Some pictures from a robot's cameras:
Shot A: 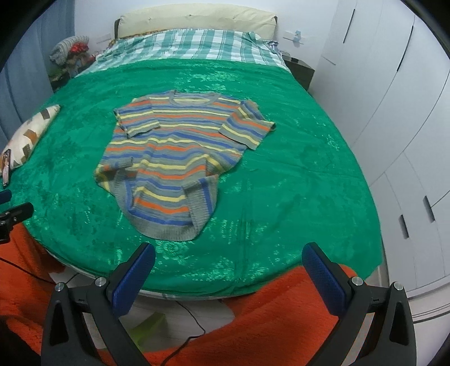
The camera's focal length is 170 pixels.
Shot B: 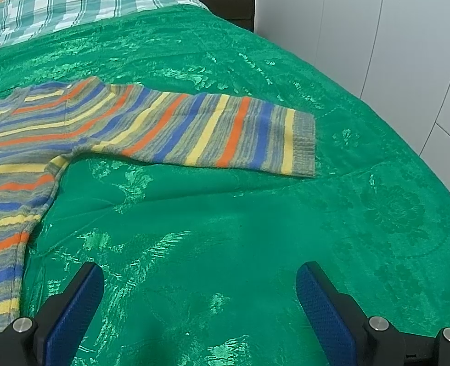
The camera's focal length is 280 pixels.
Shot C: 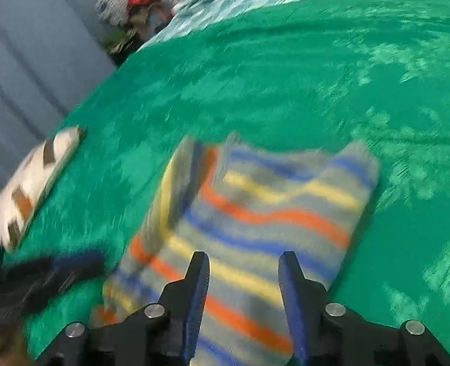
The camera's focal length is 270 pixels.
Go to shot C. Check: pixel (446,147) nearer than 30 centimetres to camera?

Yes.

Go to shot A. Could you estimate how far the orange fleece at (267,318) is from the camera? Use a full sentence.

The range from the camera to the orange fleece at (267,318) is 20.0 centimetres.

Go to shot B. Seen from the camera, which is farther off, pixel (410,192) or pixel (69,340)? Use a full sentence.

Of the pair pixel (410,192) and pixel (69,340), the one farther out is pixel (410,192).

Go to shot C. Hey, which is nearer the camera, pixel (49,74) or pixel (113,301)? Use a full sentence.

In the comparison between pixel (49,74) and pixel (113,301), the closer to the camera is pixel (113,301).

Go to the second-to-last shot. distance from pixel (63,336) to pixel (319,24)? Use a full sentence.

The estimated distance from pixel (319,24) to pixel (63,336) is 143.0 centimetres.

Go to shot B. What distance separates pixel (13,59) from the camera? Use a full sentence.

The estimated depth of pixel (13,59) from the camera is 54.1 centimetres.

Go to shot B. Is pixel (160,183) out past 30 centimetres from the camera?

No.

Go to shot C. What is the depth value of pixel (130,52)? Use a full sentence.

From the lens, pixel (130,52) is about 180.1 centimetres away.

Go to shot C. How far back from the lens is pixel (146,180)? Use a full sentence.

Pixel (146,180) has a depth from the camera of 36.8 centimetres.

